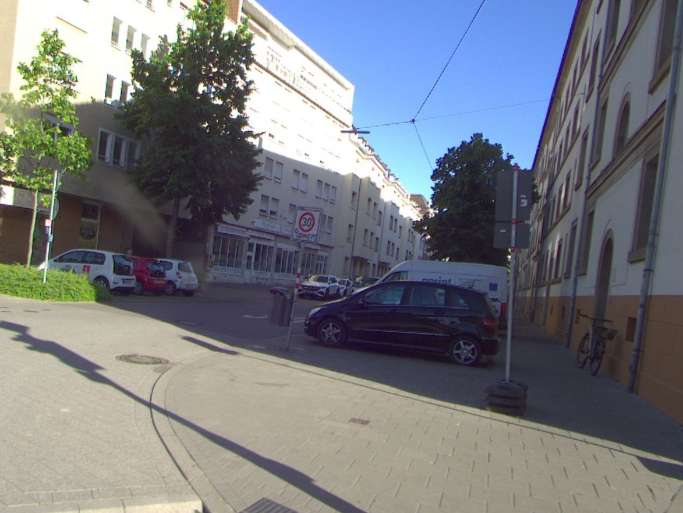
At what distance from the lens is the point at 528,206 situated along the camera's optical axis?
7718 mm

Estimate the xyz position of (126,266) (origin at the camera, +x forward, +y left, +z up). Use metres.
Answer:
(19.34, 7.51, -0.31)

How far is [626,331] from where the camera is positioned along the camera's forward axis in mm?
11707

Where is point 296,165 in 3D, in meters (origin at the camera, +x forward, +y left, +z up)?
(47.76, 3.81, 7.19)

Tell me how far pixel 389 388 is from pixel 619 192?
8845 mm

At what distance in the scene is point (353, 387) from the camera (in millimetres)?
7876

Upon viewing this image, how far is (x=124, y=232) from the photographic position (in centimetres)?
3088

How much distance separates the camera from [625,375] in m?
11.2

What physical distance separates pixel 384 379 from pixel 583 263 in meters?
12.2

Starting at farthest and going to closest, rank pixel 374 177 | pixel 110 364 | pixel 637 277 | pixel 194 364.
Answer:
1. pixel 374 177
2. pixel 637 277
3. pixel 194 364
4. pixel 110 364

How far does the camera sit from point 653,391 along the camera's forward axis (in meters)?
9.28

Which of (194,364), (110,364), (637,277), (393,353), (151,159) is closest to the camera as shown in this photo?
(110,364)

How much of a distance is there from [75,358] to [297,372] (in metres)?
3.22

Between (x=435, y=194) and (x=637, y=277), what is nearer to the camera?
(x=637, y=277)

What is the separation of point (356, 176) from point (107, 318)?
153 feet

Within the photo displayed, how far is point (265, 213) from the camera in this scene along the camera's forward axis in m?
44.5

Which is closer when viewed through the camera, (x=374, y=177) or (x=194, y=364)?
(x=194, y=364)

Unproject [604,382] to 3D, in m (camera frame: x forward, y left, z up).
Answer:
(11.23, -4.78, -2.25)

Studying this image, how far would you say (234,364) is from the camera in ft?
28.8

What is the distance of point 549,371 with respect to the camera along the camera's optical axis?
12105 millimetres

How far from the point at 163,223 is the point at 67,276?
62.6 feet

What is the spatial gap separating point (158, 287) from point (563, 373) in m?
14.7

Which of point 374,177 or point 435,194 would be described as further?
point 374,177
